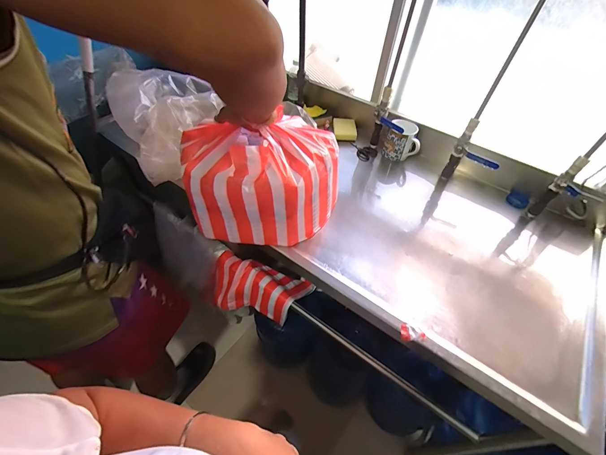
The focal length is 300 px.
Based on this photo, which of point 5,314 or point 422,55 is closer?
point 5,314

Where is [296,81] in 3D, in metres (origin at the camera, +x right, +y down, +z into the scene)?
(-0.023, -0.522, 1.060)

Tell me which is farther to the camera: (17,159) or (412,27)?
(412,27)

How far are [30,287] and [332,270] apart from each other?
0.541 metres

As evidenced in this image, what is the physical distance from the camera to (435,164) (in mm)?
946

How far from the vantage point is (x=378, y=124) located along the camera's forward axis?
96.8cm

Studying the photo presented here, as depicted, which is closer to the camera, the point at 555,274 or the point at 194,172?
the point at 194,172

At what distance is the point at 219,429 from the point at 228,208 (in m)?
0.384

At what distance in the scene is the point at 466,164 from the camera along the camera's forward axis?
0.940m

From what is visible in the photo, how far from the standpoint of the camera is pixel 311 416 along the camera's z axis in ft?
4.214

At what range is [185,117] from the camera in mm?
969

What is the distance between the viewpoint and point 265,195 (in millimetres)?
579

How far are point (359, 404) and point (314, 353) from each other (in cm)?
27.3

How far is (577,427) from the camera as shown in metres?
0.501

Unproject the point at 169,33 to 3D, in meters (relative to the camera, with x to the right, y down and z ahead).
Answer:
(-0.178, -0.258, 0.395)

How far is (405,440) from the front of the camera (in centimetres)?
117.3

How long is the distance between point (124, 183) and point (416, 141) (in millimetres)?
1230

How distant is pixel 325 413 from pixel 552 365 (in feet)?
3.159

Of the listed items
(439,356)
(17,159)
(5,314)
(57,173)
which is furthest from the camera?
(439,356)

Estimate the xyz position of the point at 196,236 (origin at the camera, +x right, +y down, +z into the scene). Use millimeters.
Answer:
(-412, 34, 1141)

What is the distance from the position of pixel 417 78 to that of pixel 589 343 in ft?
2.820

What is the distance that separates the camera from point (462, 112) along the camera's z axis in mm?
1063

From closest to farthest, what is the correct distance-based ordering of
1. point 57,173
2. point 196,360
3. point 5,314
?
point 57,173 → point 5,314 → point 196,360
